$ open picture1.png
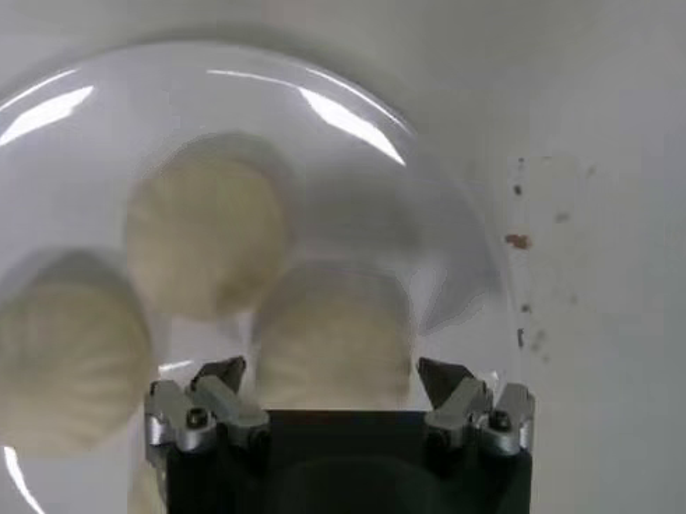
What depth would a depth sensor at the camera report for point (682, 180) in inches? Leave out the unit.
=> 11.2
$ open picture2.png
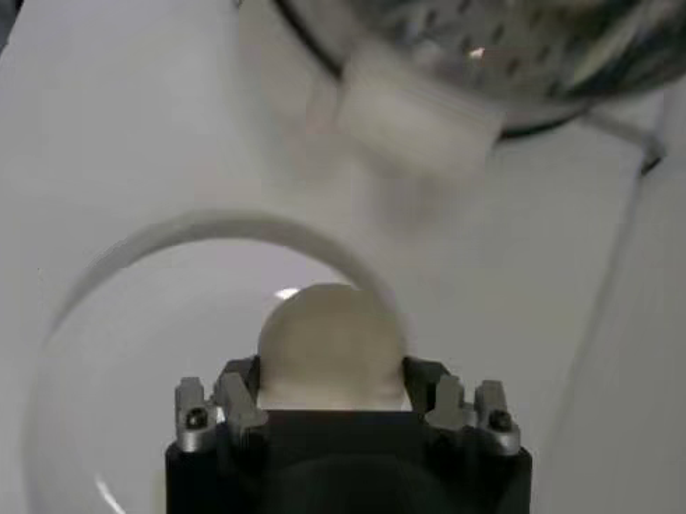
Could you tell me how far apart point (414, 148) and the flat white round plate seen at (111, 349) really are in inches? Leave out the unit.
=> 11.4
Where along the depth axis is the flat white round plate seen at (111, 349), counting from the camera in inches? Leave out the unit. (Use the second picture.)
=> 14.1
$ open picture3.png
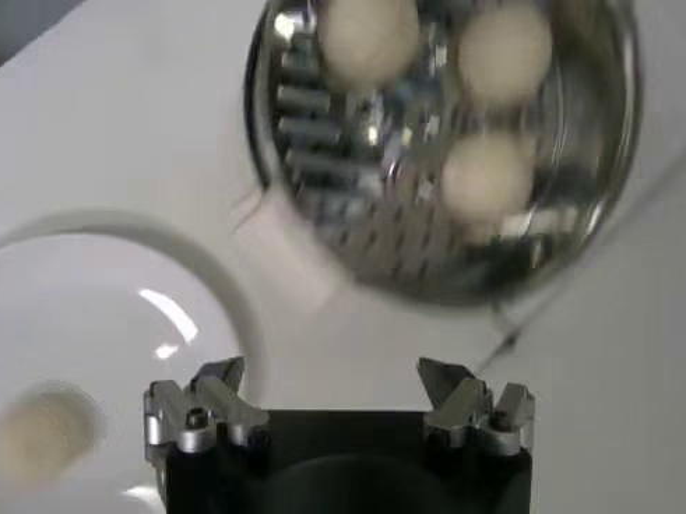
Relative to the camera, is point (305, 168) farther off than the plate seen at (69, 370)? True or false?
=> false
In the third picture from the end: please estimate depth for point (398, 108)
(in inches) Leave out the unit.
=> 10.1
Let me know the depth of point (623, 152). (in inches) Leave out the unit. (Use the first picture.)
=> 11.0
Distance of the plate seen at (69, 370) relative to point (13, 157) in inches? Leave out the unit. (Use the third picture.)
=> 8.5
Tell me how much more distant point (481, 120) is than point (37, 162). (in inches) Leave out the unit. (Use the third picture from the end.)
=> 2.2
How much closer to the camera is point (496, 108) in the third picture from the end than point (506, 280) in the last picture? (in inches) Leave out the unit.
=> 3.8
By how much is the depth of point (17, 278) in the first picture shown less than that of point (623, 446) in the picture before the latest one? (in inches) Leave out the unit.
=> 8.1
